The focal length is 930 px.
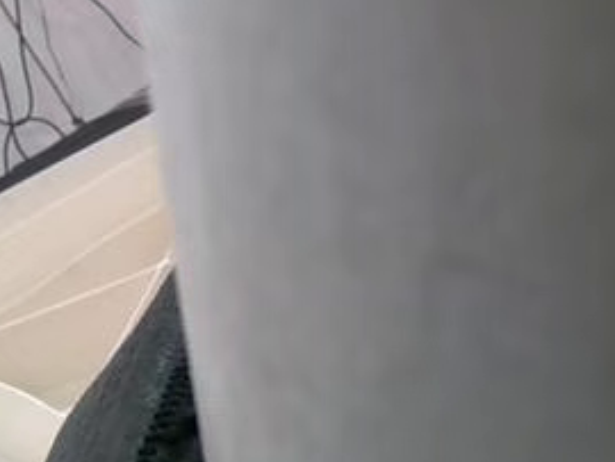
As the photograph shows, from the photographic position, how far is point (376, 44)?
47 millimetres

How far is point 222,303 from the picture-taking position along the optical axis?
6.2 cm

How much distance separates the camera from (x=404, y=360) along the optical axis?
54 millimetres

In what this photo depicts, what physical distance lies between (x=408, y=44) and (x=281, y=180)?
12 millimetres

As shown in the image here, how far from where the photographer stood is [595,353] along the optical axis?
5.0 centimetres

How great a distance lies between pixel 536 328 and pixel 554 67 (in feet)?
0.049

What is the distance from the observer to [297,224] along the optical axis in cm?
5.4

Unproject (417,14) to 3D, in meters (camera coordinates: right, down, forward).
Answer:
(0.006, -0.011, 0.045)

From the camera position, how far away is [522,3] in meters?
0.043

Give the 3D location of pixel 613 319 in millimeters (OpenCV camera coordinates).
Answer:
(17, 5, 49)

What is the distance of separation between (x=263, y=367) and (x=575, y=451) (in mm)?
20

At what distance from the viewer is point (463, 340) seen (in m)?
0.052

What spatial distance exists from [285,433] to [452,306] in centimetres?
1.6

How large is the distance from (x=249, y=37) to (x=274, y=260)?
0.014 m

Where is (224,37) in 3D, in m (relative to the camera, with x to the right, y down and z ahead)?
(-0.005, -0.011, 0.052)

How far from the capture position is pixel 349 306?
5.4 cm

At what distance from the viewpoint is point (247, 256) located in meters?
0.058
